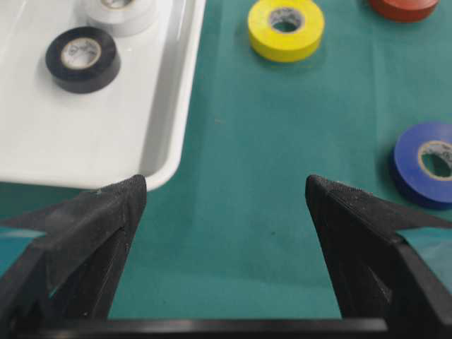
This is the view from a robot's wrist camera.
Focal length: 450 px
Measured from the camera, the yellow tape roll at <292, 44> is 17 in away.
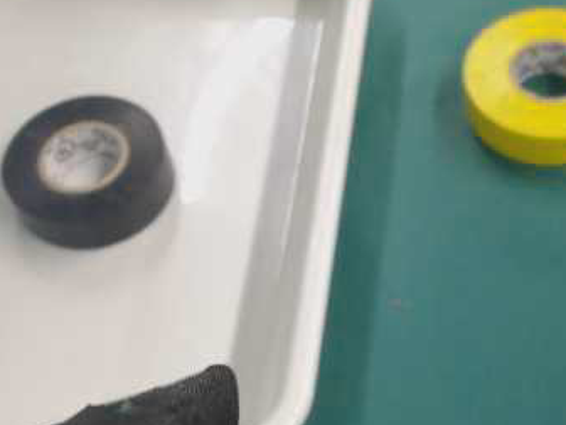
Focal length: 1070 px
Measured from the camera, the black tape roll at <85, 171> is 18 in away.
